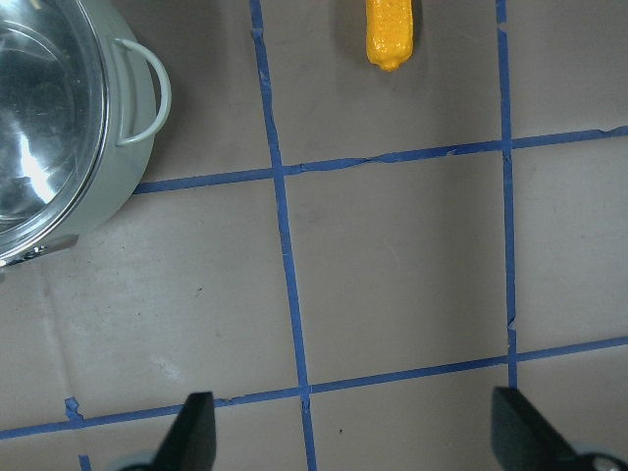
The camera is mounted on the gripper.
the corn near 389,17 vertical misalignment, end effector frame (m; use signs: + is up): 0.23
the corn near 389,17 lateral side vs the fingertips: right
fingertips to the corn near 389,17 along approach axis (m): 0.26
